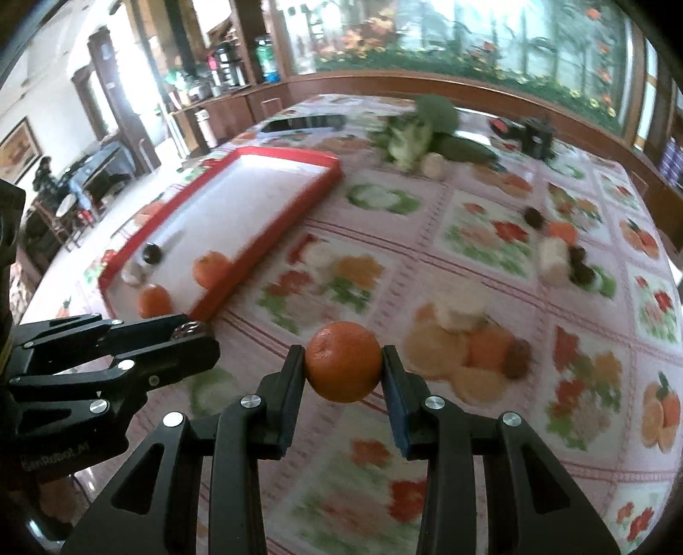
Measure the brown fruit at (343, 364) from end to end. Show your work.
True size ≈ 3.4 cm
Opposite edges: (343, 321), (343, 402)
Apparent size = 402 - 321 = 81 px
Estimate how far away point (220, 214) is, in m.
0.291
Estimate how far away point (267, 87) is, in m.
1.097
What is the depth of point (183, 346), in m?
0.099
